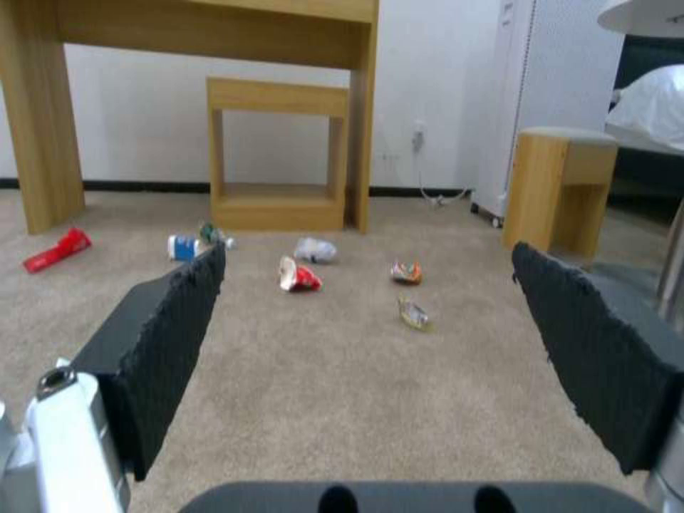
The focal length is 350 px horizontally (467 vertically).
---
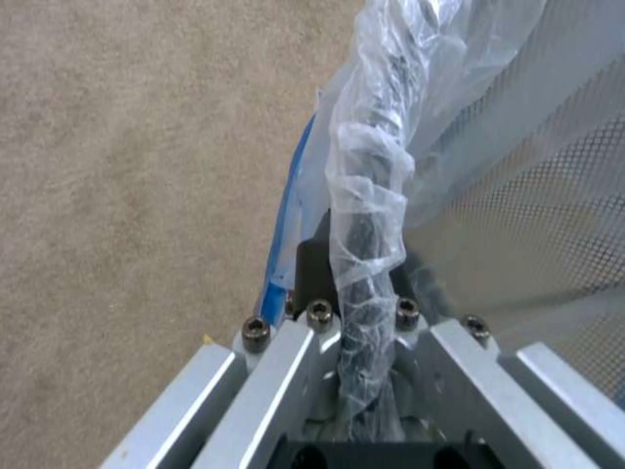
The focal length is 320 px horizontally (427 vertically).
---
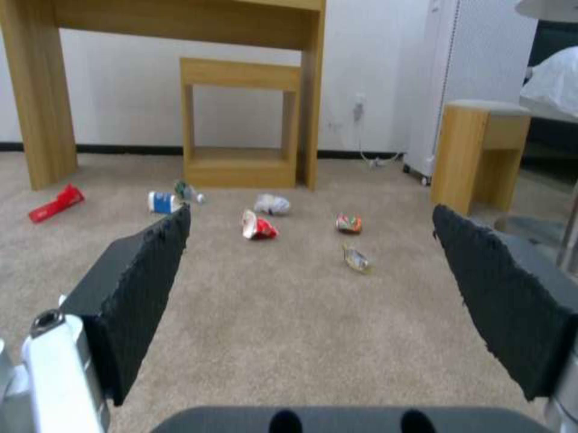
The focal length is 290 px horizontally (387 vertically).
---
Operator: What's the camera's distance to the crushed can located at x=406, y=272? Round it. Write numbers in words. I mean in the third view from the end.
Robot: One hundred fourteen centimetres.
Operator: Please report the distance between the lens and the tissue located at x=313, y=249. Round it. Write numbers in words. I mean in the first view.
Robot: One hundred twenty-two centimetres.
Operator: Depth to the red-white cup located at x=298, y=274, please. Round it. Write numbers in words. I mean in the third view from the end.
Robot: One hundred four centimetres.
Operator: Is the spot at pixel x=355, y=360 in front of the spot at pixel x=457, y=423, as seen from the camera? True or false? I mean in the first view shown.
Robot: False.
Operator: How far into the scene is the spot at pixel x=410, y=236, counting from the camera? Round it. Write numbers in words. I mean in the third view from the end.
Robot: One hundred fifty-eight centimetres.
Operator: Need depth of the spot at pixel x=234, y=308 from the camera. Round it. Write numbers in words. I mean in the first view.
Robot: Ninety-six centimetres.
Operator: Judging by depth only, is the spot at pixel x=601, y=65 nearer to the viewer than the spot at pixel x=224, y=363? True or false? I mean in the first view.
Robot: False.
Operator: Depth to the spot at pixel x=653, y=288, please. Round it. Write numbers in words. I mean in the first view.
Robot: One hundred twenty-four centimetres.
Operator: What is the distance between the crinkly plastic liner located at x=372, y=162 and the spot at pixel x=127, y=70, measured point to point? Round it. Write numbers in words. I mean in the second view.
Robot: Forty-seven centimetres.
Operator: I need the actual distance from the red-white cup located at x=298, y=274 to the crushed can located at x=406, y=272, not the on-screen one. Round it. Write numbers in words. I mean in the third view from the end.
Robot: Thirty-seven centimetres.
